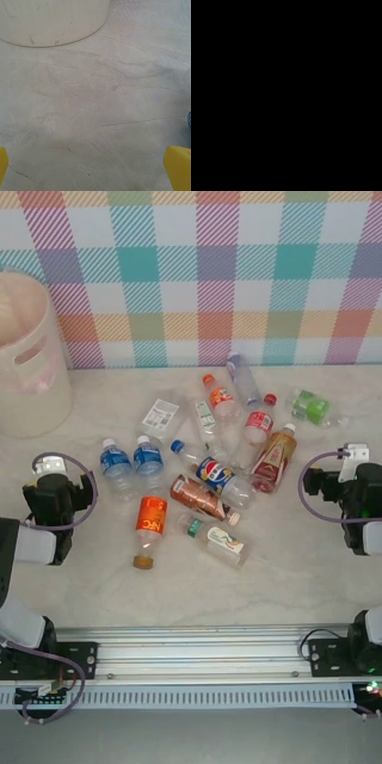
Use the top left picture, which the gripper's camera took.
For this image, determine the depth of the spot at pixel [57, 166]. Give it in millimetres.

131 millimetres

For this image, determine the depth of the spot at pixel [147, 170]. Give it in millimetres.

133 millimetres

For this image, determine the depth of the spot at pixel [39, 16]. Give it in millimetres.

186 millimetres

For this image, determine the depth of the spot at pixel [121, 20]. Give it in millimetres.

286 millimetres

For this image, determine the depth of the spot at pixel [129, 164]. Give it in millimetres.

135 millimetres

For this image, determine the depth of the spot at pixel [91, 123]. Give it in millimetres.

157 millimetres

